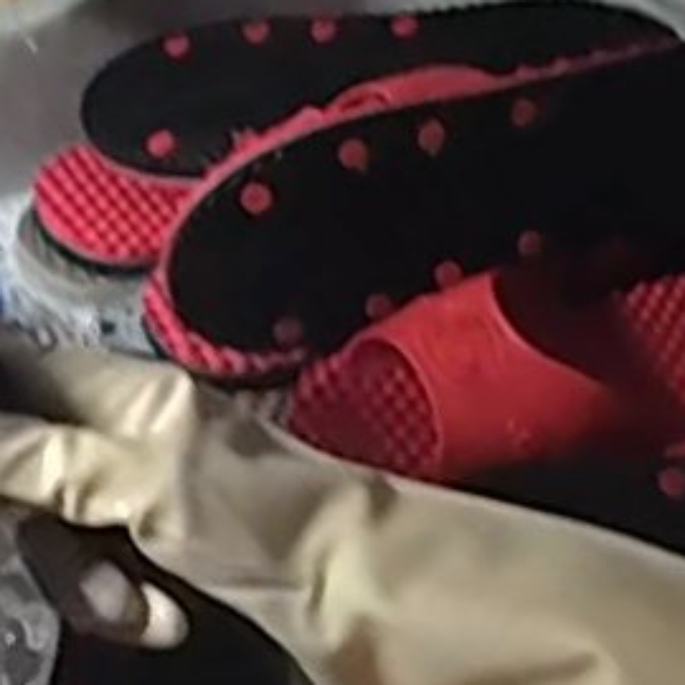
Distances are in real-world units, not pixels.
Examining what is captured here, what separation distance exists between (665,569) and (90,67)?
381 mm

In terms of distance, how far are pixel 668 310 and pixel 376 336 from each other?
154 mm

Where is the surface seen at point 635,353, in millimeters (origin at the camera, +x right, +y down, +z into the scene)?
(128, 5, 655)

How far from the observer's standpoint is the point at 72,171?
68.9 centimetres

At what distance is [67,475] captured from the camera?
1.391ft

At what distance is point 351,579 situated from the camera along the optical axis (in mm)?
428

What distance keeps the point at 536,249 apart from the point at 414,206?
0.323 feet

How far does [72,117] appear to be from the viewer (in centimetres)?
70.1

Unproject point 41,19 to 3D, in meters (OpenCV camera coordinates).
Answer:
(-0.136, -0.146, 0.666)

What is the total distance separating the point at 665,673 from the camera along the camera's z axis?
1.304 ft

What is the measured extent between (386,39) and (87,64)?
140mm

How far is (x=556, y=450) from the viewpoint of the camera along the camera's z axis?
58.0 centimetres

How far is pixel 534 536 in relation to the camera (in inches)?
17.30

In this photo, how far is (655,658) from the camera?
399mm

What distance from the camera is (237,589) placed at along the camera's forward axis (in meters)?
0.431

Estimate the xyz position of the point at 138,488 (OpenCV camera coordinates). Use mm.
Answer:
(-58, 41, 422)

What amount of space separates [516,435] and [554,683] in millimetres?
174

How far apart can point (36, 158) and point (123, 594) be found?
0.334 m
